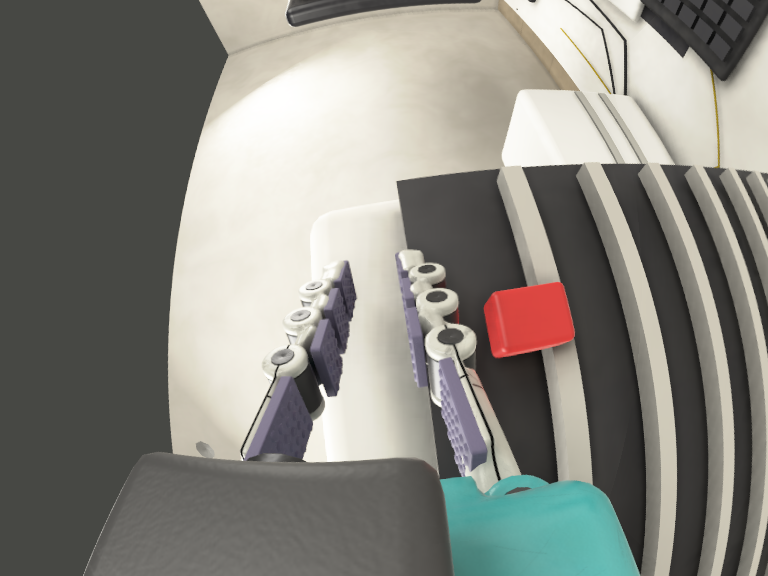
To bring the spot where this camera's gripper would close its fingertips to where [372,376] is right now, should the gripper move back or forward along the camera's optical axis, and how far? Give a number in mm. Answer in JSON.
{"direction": "forward", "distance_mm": 39}

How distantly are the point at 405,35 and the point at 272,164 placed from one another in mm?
1689

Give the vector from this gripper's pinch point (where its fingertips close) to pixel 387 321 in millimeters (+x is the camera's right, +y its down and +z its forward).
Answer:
(6, 18, 48)

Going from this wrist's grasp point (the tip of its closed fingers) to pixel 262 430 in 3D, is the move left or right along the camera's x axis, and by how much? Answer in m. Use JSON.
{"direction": "left", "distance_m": 0.026}

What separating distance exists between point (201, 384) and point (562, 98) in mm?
1922

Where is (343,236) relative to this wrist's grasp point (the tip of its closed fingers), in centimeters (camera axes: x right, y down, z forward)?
(-2.3, -3.7, 6.9)

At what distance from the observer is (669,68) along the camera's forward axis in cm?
39.4

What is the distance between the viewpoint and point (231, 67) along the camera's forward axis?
2.427 meters

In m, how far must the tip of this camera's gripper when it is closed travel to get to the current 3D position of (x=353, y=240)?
0.077

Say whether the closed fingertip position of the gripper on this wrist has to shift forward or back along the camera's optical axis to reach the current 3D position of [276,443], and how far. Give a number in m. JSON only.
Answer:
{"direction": "back", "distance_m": 0.076}

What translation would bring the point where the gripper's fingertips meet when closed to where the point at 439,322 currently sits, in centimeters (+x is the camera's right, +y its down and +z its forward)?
(2.2, 0.8, -4.6)

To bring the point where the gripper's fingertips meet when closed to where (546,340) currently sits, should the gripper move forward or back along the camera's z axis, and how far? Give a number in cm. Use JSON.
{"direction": "back", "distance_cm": 3.1}

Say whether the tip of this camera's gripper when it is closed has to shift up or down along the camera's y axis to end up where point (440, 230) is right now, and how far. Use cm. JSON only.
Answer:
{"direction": "up", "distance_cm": 3.5}

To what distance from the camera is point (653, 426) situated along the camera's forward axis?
11.6 cm

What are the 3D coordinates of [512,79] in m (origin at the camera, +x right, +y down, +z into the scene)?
(0.947, -1.536, 1.950)

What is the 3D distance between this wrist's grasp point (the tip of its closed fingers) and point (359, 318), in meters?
0.054

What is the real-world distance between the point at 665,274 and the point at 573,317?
81mm

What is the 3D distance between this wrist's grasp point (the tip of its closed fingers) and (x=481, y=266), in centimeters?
6.2

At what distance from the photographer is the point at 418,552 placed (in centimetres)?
1.6

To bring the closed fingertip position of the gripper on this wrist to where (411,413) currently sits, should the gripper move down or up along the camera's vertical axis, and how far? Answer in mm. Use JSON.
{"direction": "down", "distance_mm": 70}
